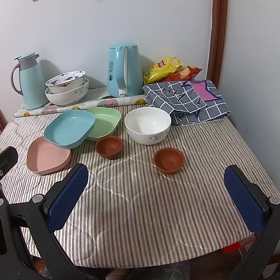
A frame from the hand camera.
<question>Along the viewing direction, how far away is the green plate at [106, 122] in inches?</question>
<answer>around 19.9 inches</answer>
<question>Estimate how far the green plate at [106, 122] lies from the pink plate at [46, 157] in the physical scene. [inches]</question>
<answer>around 8.8 inches</answer>
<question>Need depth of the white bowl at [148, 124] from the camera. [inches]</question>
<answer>around 18.4 inches</answer>
